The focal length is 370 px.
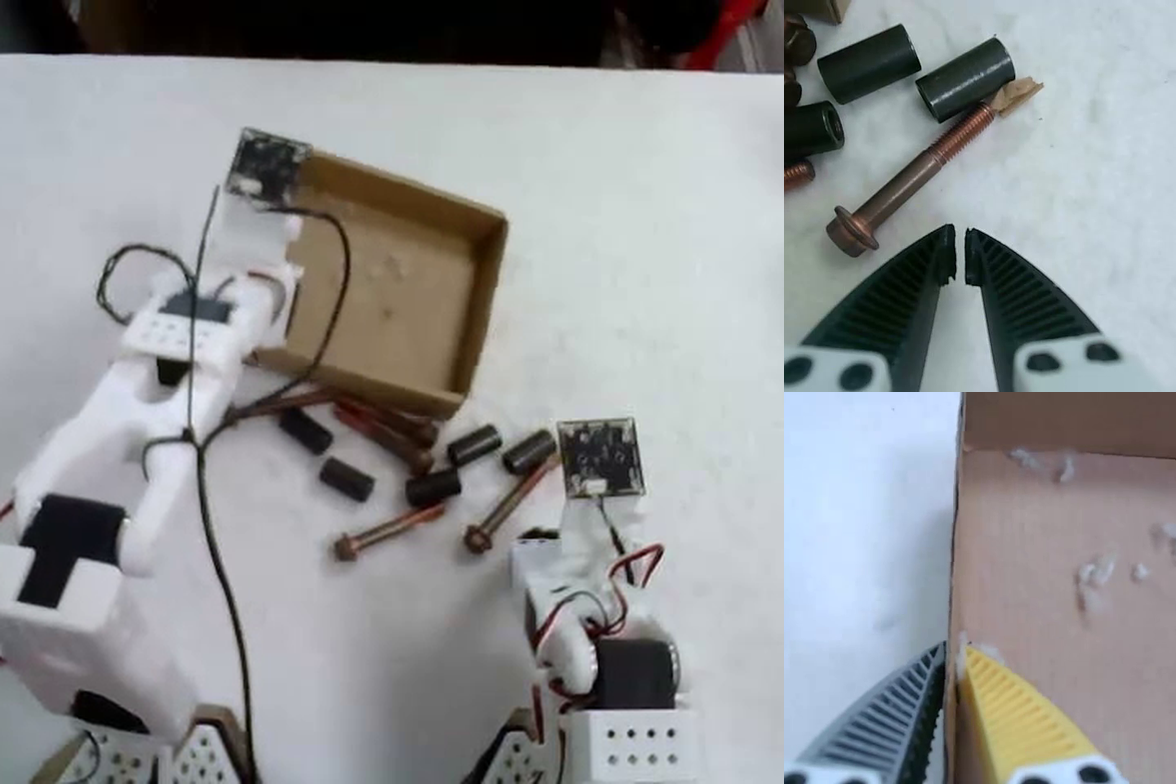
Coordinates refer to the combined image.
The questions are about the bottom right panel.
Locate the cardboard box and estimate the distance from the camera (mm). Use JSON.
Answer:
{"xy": [1062, 638], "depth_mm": 153}

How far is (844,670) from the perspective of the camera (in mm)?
178

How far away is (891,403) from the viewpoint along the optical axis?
0.721 feet

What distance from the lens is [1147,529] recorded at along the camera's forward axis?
0.549 feet

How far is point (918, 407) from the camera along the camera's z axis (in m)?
0.22

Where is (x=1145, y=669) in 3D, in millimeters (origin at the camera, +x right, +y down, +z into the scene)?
(67, 33, 150)

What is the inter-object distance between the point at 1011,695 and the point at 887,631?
97mm

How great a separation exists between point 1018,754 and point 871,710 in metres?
0.04

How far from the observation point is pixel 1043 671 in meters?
0.15

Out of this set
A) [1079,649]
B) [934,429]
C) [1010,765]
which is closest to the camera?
[1010,765]

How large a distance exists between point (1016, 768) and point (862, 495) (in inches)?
6.75

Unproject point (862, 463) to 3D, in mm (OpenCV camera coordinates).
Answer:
(-68, -71, 211)

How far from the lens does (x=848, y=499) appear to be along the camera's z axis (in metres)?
0.20

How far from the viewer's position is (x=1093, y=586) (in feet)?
0.52

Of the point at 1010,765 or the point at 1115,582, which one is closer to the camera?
the point at 1010,765

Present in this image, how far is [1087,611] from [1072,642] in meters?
0.01

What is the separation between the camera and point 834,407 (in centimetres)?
22.5

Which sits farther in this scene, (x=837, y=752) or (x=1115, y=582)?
(x=1115, y=582)
